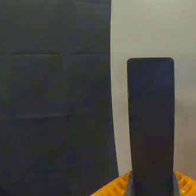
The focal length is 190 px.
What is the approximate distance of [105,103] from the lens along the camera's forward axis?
3.793ft

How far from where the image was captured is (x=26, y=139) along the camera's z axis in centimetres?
97.7

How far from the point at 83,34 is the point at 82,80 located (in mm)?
315

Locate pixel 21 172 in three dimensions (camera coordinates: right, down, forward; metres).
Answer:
(-0.470, 0.469, 0.957)

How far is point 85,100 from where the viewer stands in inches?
43.52

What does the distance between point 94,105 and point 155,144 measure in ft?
3.324

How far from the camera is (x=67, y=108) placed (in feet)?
3.492

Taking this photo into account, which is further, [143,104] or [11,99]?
[11,99]

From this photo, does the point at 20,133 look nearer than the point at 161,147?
No

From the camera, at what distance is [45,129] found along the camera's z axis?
102.0 centimetres

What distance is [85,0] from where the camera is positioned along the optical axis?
3.507 ft

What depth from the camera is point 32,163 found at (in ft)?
3.237

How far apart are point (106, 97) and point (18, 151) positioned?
2.097ft

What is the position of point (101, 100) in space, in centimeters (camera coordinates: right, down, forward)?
(2.1, 1.8, 114.6)

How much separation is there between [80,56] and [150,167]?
102.4 centimetres

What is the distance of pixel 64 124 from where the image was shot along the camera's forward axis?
1059mm
